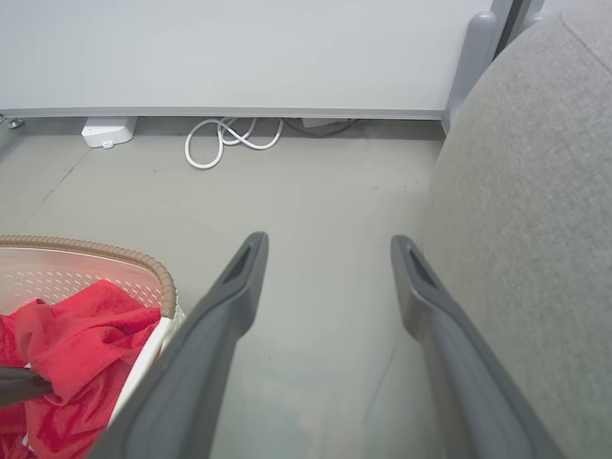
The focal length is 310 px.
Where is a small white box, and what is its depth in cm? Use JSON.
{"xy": [108, 131], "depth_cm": 65.0}
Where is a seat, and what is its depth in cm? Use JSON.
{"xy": [595, 190], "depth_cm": 12.3}
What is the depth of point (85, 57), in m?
0.533
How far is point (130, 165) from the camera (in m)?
0.622
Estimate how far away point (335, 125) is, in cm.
67.4
